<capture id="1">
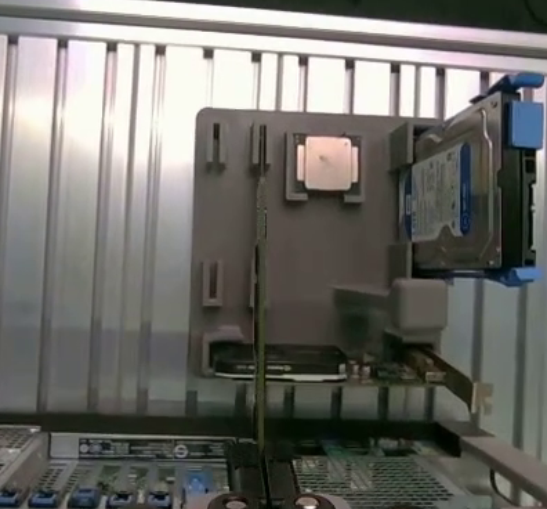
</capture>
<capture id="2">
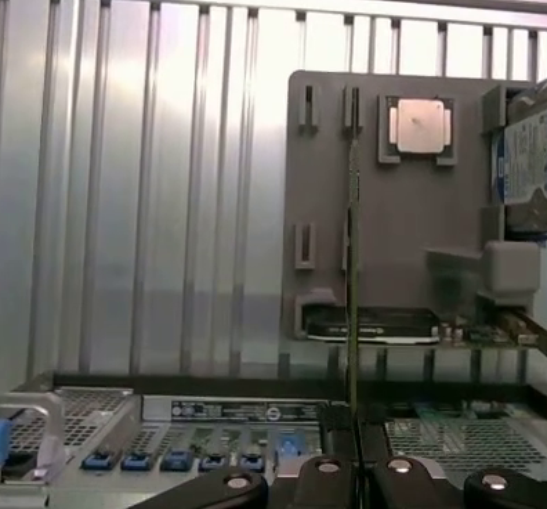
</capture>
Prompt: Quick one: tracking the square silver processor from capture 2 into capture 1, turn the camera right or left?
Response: left

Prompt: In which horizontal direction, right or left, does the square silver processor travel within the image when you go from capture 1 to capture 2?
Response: right

